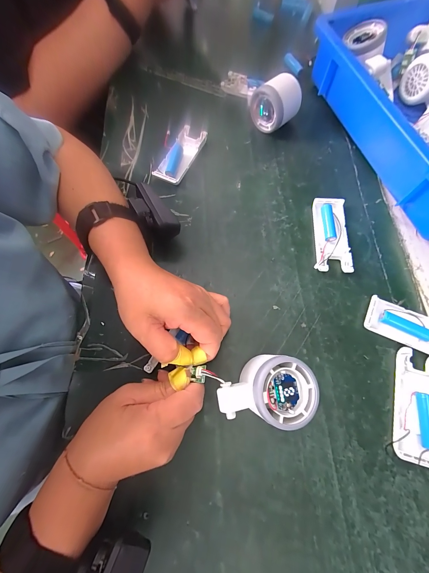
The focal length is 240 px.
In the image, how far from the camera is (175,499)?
0.225m

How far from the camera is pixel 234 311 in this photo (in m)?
0.281

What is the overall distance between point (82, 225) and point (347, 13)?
0.467m

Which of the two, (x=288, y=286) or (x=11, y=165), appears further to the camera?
(x=288, y=286)

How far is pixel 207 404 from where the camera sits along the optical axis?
0.252 m

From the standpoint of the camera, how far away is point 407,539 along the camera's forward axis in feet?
0.696

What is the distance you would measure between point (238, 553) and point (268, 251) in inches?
11.92

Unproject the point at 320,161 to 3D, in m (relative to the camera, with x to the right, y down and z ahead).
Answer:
(0.157, -0.185, 0.350)

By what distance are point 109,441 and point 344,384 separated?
23.4 cm

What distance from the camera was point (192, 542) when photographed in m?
0.214

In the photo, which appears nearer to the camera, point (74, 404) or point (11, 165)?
point (11, 165)

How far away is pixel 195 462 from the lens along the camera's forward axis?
235 mm

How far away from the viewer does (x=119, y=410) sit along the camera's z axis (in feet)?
0.632

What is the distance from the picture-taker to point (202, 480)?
0.230 metres

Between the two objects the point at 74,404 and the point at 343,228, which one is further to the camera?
the point at 343,228

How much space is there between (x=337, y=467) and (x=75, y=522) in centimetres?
23.2

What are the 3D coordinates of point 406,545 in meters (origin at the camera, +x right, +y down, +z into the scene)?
(0.171, 0.230, 0.211)

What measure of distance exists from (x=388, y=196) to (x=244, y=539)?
0.426 meters

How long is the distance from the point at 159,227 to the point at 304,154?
256 mm

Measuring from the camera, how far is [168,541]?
0.214 metres

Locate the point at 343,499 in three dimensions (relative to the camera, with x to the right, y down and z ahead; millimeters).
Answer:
(121, 200, 222)
